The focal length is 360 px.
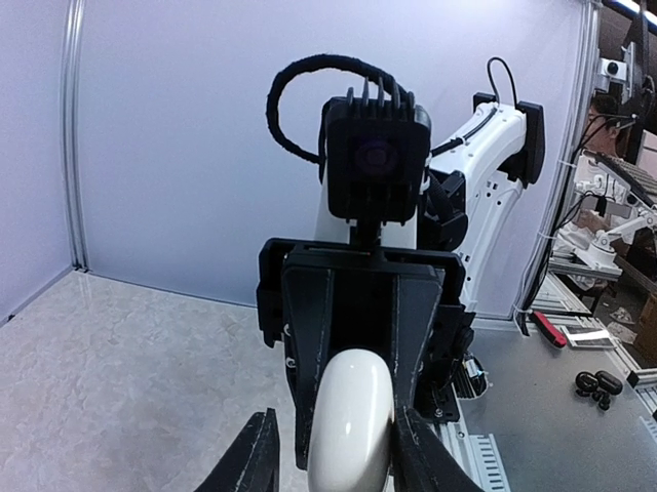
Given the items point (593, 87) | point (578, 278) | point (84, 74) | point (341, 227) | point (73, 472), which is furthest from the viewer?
point (578, 278)

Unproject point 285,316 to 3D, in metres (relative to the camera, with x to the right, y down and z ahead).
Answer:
(-0.017, 0.027, 0.139)

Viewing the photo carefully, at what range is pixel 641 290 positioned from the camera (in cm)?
273.9

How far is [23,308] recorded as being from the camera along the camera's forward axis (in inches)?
21.08

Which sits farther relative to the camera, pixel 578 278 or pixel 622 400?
pixel 578 278

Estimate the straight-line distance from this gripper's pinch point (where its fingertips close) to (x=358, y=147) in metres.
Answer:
0.088

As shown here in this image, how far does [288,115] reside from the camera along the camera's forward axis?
608mm

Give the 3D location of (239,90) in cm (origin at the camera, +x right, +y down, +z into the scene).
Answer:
(-16.0, -27.8, 59.5)

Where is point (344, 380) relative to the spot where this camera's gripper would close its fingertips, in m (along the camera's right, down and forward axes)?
(0.003, -0.013, 0.004)

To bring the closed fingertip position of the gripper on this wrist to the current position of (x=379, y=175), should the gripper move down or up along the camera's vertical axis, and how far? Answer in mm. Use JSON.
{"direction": "up", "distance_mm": 76}

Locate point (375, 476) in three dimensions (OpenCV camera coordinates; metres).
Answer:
(0.012, 0.059, 0.080)

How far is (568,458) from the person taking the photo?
380 mm

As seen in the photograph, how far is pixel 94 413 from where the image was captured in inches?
14.72

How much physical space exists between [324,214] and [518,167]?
35.0 cm

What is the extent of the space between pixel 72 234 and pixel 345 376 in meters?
0.859

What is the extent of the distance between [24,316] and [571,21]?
1.176 metres

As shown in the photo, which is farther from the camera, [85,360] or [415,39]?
[415,39]

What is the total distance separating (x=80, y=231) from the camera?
2.346ft

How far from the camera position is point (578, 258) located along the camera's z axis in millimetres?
1122

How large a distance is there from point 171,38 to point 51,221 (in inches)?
18.22

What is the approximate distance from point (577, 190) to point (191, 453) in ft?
2.585

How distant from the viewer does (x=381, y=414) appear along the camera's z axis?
91 millimetres

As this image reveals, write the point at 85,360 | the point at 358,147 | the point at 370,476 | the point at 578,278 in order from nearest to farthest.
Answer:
the point at 370,476 < the point at 358,147 < the point at 85,360 < the point at 578,278

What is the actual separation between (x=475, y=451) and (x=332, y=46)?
663 millimetres

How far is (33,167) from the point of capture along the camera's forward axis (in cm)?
54.5

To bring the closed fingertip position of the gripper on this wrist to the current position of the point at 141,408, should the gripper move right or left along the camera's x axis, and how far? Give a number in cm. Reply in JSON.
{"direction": "left", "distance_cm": 25.1}
